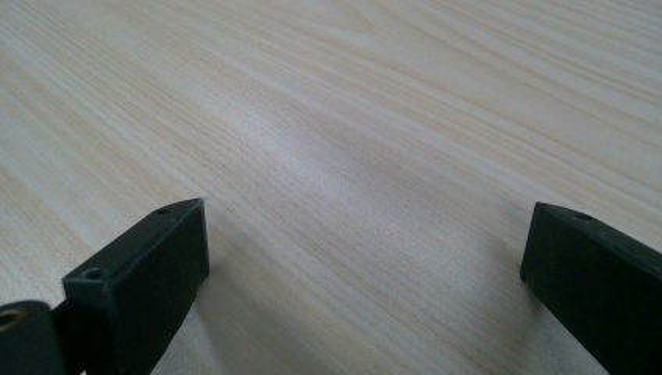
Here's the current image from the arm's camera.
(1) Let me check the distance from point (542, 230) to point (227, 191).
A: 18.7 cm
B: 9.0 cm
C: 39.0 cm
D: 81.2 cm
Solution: B
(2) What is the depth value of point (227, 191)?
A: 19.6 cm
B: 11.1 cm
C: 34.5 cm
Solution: B
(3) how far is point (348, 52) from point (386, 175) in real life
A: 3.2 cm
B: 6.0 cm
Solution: B
